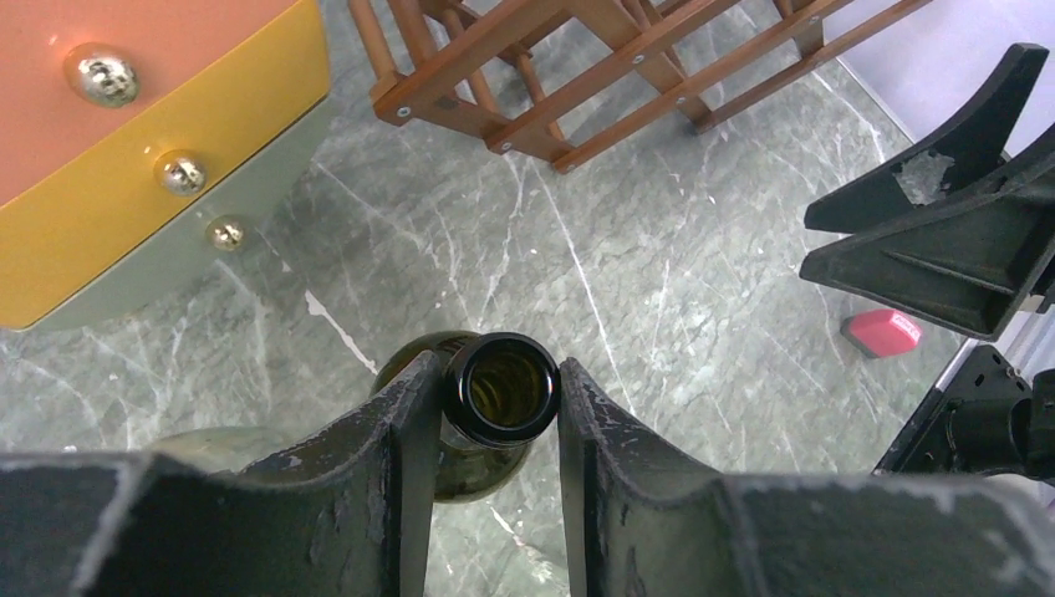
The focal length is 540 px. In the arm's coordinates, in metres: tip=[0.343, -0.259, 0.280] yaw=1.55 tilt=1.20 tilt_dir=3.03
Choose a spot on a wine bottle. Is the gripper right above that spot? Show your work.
Wine bottle: at (503, 388)
Where the gripper would land: (504, 364)
Offset right in the picture ~ -0.002 m
Offset up in the picture ~ -0.008 m
Picture right, in the arm's axes = (cos(yaw), sin(yaw)) = (cos(1.55), sin(1.55)) = (0.021, 1.000)
Picture up, in the arm's axes = (-sin(yaw), cos(yaw)) = (-1.000, 0.021)
Move = offset right * picture right + offset up * picture up = -0.002 * (0.021, 1.000) + (-0.008) * (-1.000, 0.021) = (0.008, -0.002) m
New position = tip + move = (0.343, -0.259) + (0.008, -0.002) = (0.351, -0.261) m
Length of the move = sqrt(0.008**2 + (-0.002)**2) = 0.008 m
Lined up (within 0.02 m)? 0.008 < 0.02, so yes
